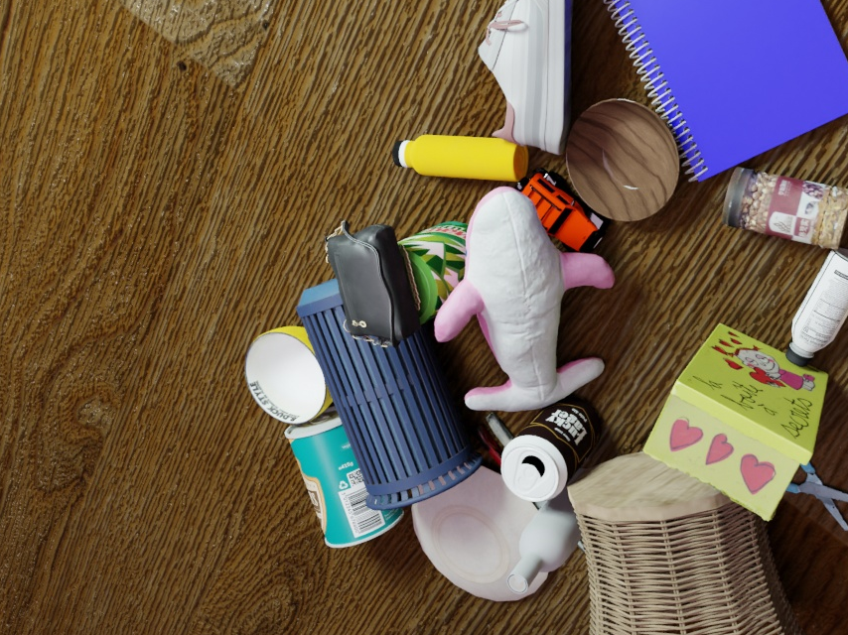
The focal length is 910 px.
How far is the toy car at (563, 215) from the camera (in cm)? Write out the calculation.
Endpoints: (520, 181), (594, 249)
Actual span: about 10.2 cm
Span in the image = sqrt((594 - 520)^2 + (249 - 181)^2) = 100 px
Depth = focal length * actual span / span in the image = 910 * 10.2 / 100 = 92.8 cm
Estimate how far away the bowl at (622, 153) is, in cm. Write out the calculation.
Endpoints: (622, 98), (622, 221)
Actual span: about 11.9 cm
Span in the image = 221 - 98 = 123 px
Depth = focal length * actual span / span in the image = 910 * 11.9 / 123 = 88.0 cm
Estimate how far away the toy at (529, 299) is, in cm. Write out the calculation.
Endpoints: (508, 186), (508, 411)
Actual span: about 22.9 cm
Span in the image = 411 - 186 = 225 px
Depth = focal length * actual span / span in the image = 910 * 22.9 / 225 = 92.6 cm
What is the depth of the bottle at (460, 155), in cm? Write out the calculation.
Endpoints: (392, 152), (528, 161)
Actual span: about 14.3 cm
Span in the image = sqrt((528 - 392)^2 + (161 - 152)^2) = 136 px
Depth = focal length * actual span / span in the image = 910 * 14.3 / 136 = 95.7 cm
